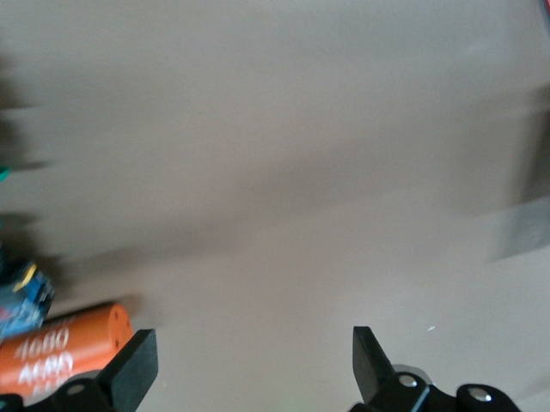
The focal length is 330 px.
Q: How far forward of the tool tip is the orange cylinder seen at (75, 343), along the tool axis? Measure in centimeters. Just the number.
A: 7.1
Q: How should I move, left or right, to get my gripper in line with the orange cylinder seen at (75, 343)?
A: left
